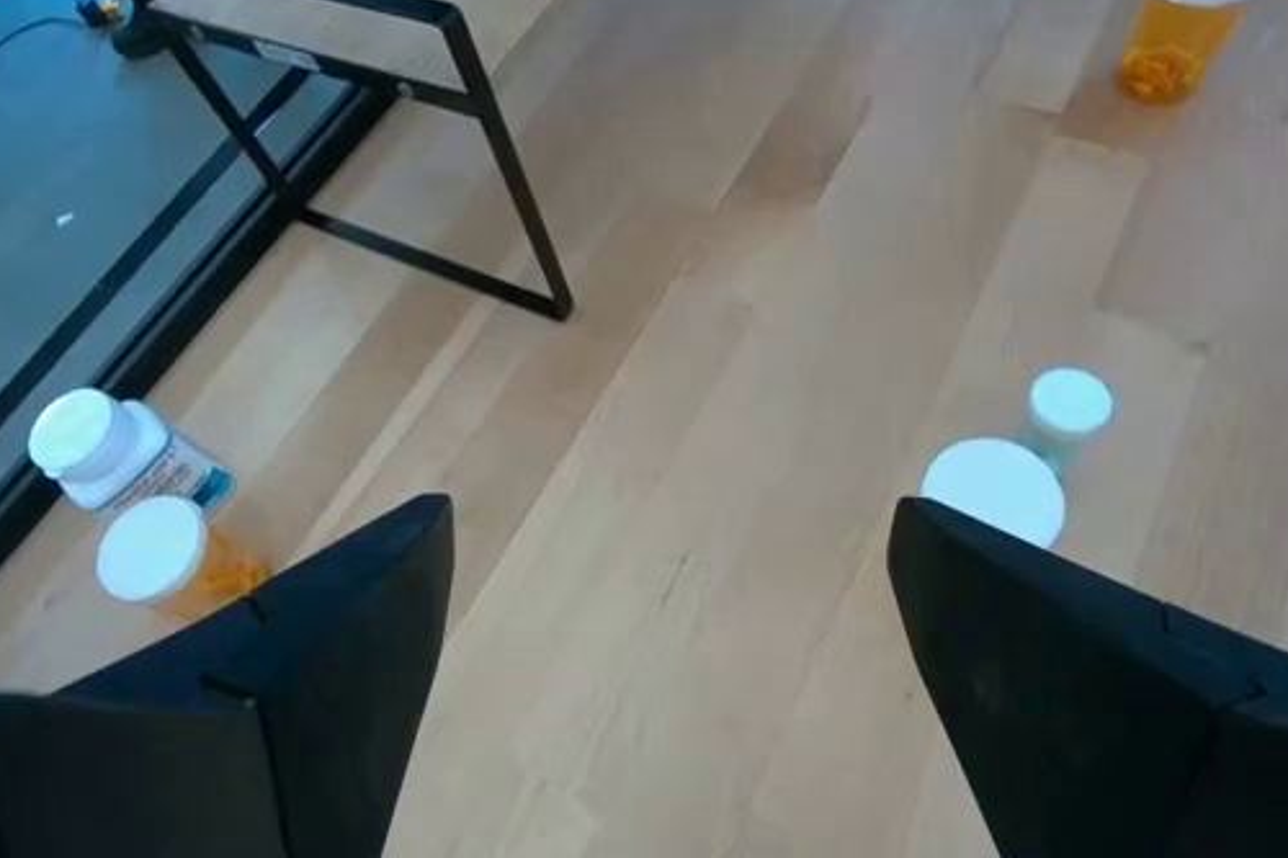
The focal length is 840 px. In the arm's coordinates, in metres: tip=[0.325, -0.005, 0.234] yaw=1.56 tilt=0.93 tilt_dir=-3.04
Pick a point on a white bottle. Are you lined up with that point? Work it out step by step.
White bottle: at (104, 447)
Going straight down, the gripper lands at: (720, 804)
Gap right in the picture ≈ -0.250 m
Gap up in the picture ≈ 0.135 m
Picture right, in the arm's axes = (cos(yaw), sin(yaw)) = (cos(1.56), sin(1.56)) = (0.011, 1.000)
Picture up, in the arm's axes = (-sin(yaw), cos(yaw)) = (-1.000, 0.011)
Move = gap right × picture right + gap up × picture up = -0.250 × (0.011, 1.000) + 0.135 × (-1.000, 0.011) = (-0.138, -0.249) m
Target = tip + move = (0.325, -0.005) + (-0.138, -0.249) = (0.187, -0.254) m
Length of the move = √((-0.138)² + (-0.249)²) = 0.285 m
Lined up (within 0.02 m)? 0.285 ≥ 0.02, so no
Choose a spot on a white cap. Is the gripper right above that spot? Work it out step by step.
White cap: at (155, 539)
Going straight down, the gripper lands at: (720, 804)
Gap right in the picture ≈ -0.222 m
Gap up in the picture ≈ 0.096 m
Picture right, in the arm's axes = (cos(yaw), sin(yaw)) = (cos(1.56), sin(1.56)) = (0.011, 1.000)
Picture up, in the arm's axes = (-sin(yaw), cos(yaw)) = (-1.000, 0.011)
Move = gap right × picture right + gap up × picture up = -0.222 × (0.011, 1.000) + 0.096 × (-1.000, 0.011) = (-0.098, -0.221) m
Target = tip + move = (0.325, -0.005) + (-0.098, -0.221) = (0.227, -0.226) m
Length of the move = √((-0.098)² + (-0.221)²) = 0.242 m
Lined up (within 0.02 m)? 0.242 ≥ 0.02, so no
